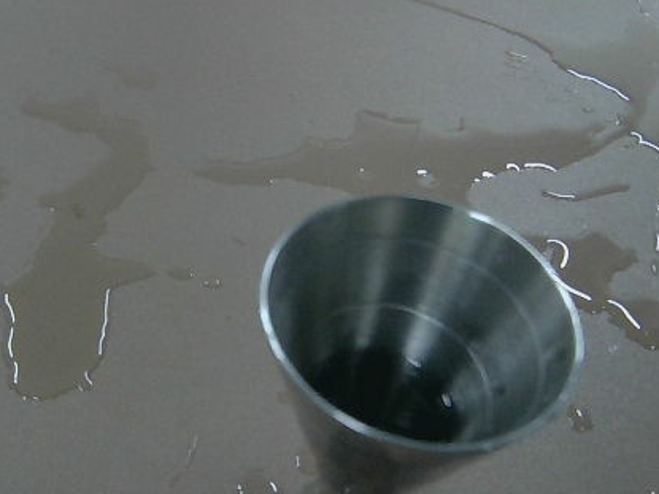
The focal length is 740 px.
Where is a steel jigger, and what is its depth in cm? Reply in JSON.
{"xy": [421, 340], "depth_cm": 13.7}
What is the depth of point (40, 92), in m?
0.327
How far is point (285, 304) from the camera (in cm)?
12.0
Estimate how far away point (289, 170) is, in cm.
30.3
